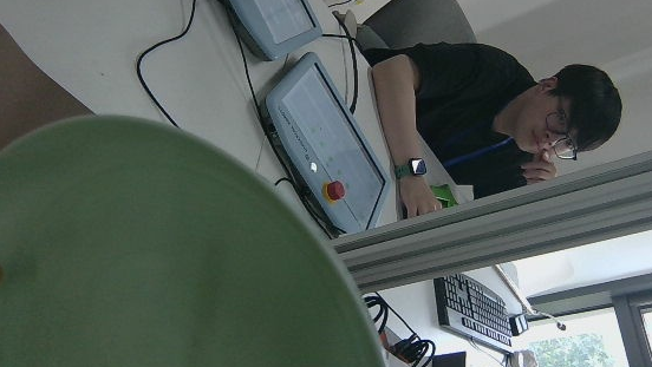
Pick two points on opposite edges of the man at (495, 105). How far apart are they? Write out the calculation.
Real size ≈ 50.9 cm
Edge pixels: (385, 134), (607, 77)
Size in the image = √((607 - 385)² + (134 - 77)²) = 229 px
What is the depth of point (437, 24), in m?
1.691
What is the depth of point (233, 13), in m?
0.810
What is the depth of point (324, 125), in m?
0.920
